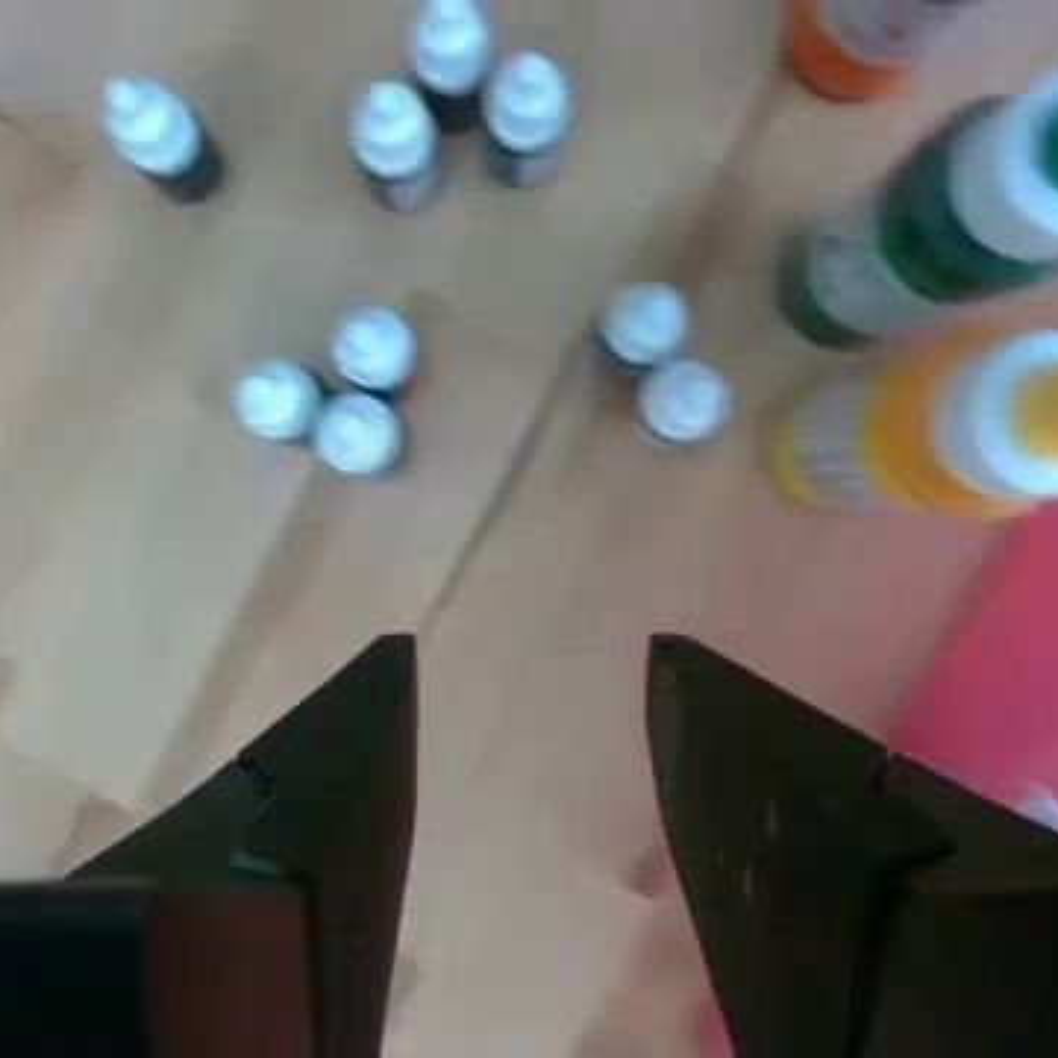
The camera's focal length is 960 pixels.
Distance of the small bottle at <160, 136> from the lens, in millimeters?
approximately 206 mm

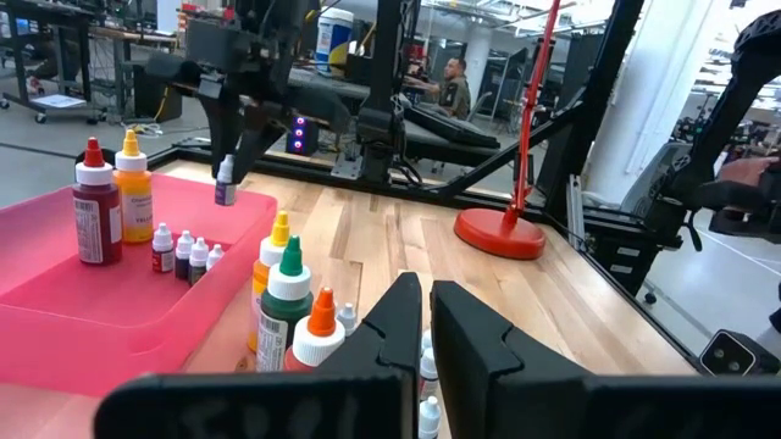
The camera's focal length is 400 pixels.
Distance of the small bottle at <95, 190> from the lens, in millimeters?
approximately 368 mm

